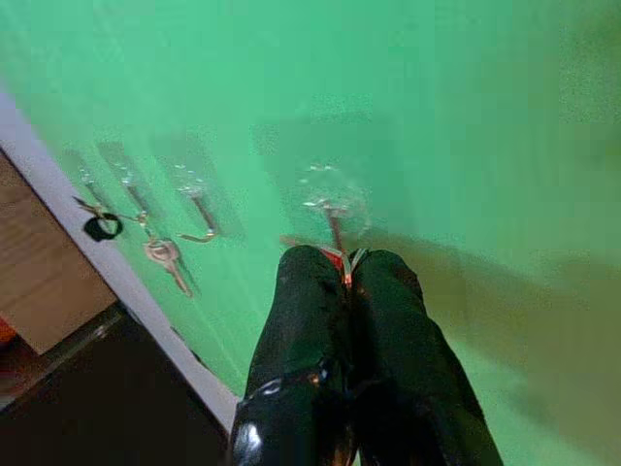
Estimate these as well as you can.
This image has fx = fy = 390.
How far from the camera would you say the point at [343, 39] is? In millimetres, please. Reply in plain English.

Its depth is about 77 millimetres.

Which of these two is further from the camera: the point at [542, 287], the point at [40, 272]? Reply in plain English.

The point at [40, 272], I'd say.

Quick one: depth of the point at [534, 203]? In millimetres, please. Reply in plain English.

69 millimetres.

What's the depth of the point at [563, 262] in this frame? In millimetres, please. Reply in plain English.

About 72 millimetres.

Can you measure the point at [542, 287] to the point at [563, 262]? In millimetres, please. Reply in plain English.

My estimate is 9 millimetres.

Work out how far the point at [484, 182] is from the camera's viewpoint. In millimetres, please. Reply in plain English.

It's roughly 73 millimetres from the lens.

